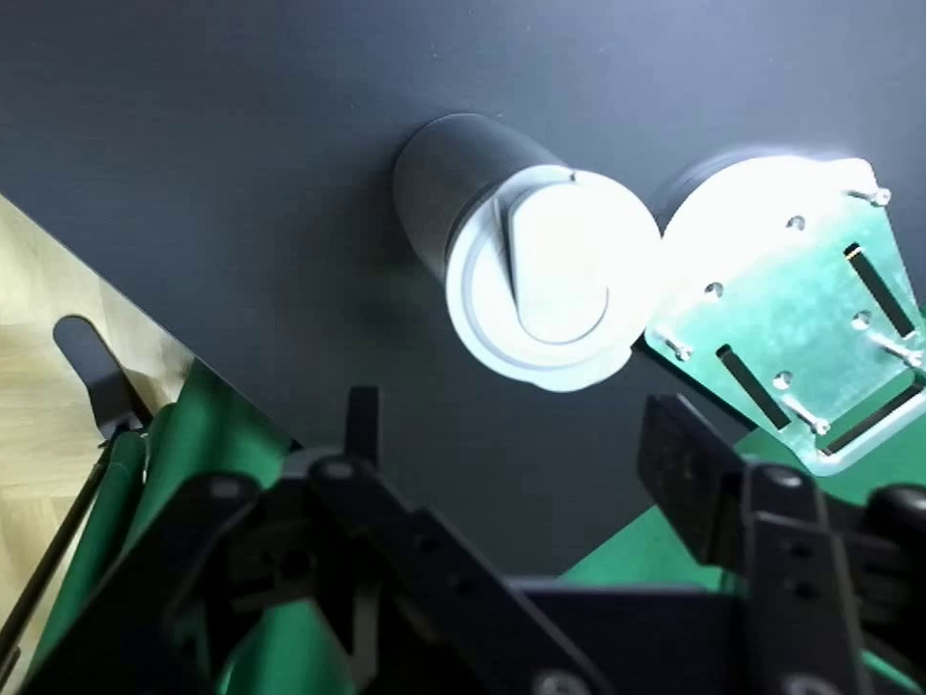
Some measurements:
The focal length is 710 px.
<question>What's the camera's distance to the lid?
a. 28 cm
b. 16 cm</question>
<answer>a</answer>
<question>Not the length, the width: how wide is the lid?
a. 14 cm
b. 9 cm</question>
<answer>b</answer>
